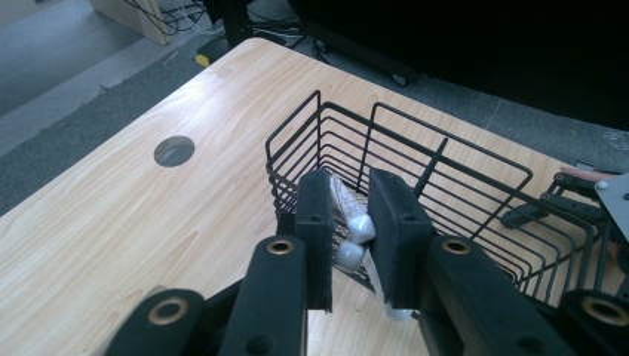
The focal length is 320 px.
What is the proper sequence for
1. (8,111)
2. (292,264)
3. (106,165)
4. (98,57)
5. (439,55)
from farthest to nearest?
1. (98,57)
2. (8,111)
3. (439,55)
4. (106,165)
5. (292,264)

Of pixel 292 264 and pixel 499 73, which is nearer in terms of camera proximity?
pixel 292 264

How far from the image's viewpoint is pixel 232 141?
1.340ft

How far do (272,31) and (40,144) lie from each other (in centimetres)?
107.8

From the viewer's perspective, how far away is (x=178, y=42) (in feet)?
5.122

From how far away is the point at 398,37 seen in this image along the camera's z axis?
1.234 m

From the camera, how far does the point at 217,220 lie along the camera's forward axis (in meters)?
0.345

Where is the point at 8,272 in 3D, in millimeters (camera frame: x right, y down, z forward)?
(-299, 92, 312)

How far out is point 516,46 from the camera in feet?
3.301

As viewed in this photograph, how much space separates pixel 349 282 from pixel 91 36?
74.64 inches

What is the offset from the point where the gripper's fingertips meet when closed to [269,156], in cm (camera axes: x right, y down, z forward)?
(-4.1, -2.2, 10.9)

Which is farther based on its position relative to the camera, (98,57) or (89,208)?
(98,57)

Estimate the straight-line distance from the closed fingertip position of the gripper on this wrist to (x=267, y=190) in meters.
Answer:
0.261

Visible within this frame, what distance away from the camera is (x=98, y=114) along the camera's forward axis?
127.6 cm

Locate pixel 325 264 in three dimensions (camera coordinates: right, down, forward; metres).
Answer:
(0.003, 0.021, 0.077)

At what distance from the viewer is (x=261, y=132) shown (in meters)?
0.416

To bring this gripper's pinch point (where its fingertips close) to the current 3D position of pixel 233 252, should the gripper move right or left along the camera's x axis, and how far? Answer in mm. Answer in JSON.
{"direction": "left", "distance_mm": 92}

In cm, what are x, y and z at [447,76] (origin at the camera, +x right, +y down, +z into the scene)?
(50.8, -39.0, 123.2)

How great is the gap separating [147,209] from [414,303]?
13.50 inches

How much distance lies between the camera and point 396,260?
7.7 centimetres

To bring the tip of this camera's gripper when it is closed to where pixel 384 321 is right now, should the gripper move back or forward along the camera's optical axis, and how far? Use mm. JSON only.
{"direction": "forward", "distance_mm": 174}

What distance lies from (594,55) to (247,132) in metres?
1.045

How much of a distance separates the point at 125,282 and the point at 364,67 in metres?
1.378

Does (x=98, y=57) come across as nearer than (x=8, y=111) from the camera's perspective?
No

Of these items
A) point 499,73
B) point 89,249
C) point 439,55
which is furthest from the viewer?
point 439,55

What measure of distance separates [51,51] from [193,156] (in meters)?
1.672

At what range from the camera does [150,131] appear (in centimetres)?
41.8
